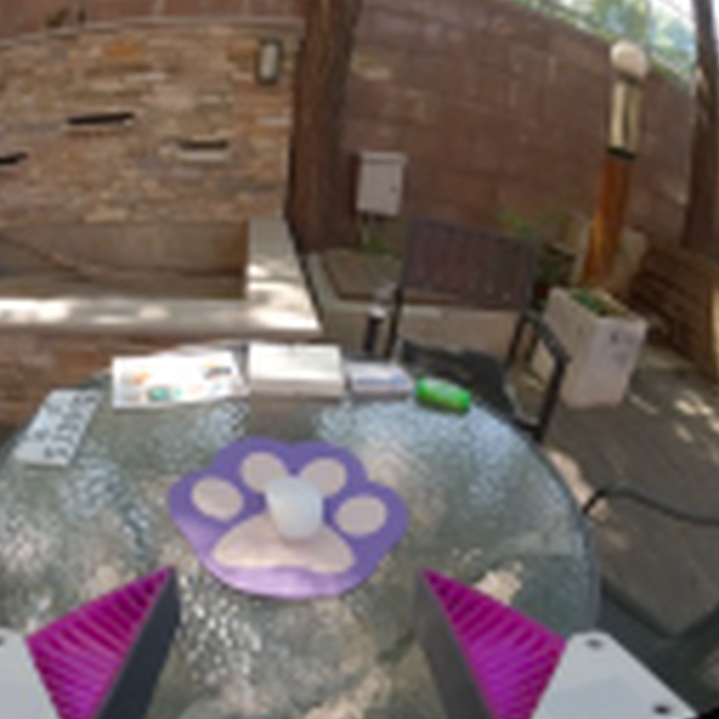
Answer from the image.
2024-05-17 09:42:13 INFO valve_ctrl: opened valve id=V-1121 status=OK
Which is closer to the camera if you compare the surface at [348, 76] and the surface at [636, 421]?

The surface at [636, 421] sits closer.

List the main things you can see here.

Glass table, paw-shaped mat, white object, papers, white box, green object, chairs, planter, lamp post, walls, gripper fingers

How far does the surface at [676, 150] lie from the point of view of this shot (centimeters)?

The camera is 377 cm from the surface at [676, 150].

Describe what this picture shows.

A gripper with magenta fingers reaches over a glass patio table holding a purple paw-shaped mat with a white object on it, with a few other items near the far edge and a walled yard behind.

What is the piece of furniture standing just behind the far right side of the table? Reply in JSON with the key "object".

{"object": "chair"}

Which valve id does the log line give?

V-1121

Check: the brick wall at [144, 104] nearer than 640 cm to camera? True or false?

True

